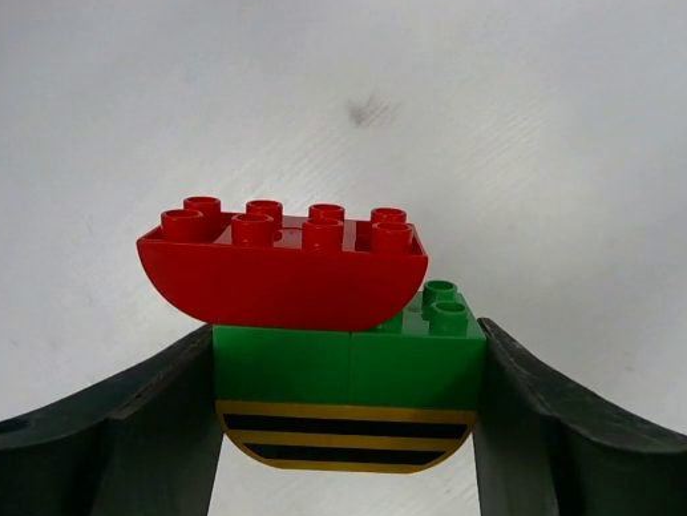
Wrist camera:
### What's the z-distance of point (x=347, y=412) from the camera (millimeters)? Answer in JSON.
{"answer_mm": 120}

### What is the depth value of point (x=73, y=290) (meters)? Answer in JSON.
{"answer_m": 0.261}

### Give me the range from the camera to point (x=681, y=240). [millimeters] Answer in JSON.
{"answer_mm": 236}

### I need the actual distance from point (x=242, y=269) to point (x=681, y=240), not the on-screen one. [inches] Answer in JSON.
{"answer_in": 8.6}

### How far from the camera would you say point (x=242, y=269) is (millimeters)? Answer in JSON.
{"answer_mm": 110}

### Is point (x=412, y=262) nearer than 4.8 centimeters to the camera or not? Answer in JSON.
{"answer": false}

